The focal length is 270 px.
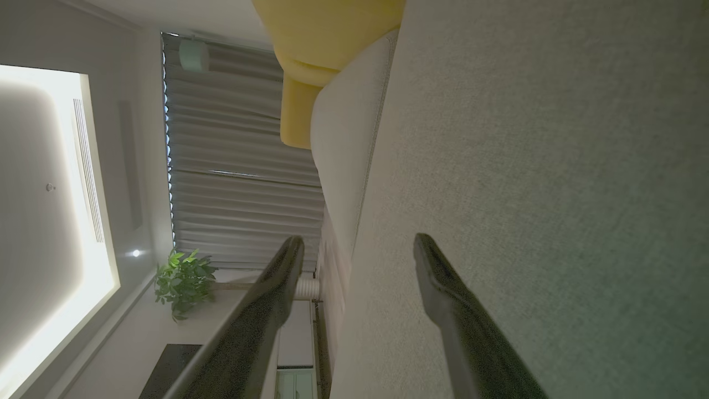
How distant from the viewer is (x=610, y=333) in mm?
96

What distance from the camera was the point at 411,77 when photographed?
0.274 metres

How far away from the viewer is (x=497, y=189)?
14.9 cm

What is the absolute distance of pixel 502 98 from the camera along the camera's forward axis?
0.150m

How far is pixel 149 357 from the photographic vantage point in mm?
2589

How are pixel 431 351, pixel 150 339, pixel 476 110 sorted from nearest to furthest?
1. pixel 476 110
2. pixel 431 351
3. pixel 150 339

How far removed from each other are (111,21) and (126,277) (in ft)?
9.021

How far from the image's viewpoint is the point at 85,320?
8.392 ft

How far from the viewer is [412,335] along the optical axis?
0.714 feet

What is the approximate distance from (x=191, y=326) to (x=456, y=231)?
141.31 inches

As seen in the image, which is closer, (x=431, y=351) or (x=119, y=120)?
(x=431, y=351)

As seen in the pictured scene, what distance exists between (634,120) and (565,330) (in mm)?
83

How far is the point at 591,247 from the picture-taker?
0.103m

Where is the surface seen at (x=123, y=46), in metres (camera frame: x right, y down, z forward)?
(-2.434, -1.849, 2.741)

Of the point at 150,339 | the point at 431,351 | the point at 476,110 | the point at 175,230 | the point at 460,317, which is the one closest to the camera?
the point at 460,317

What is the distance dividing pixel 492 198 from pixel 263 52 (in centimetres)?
378.7

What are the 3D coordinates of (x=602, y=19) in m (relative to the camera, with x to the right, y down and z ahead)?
(0.098, -0.080, 0.102)

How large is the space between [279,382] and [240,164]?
2656mm

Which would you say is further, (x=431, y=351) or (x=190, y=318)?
(x=190, y=318)

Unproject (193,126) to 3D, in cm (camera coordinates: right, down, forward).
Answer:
(-200.0, -118.4, 335.2)

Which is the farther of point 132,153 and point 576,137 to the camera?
point 132,153

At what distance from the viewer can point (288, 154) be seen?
3667 mm

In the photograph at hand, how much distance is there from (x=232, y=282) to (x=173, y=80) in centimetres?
255.9
